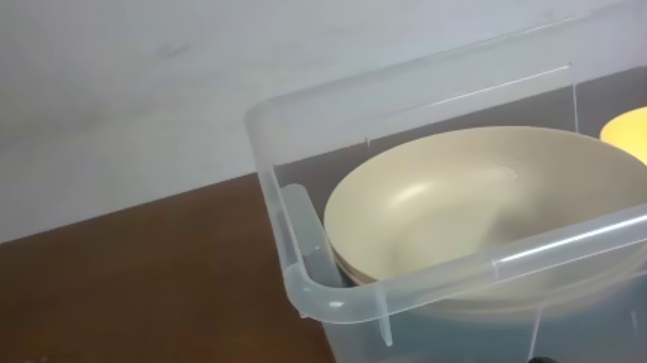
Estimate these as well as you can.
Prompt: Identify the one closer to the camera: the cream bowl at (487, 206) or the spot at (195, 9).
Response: cream bowl at (487, 206)

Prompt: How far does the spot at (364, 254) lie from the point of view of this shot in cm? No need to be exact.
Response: 34

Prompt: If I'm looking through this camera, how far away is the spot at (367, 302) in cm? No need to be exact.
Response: 17

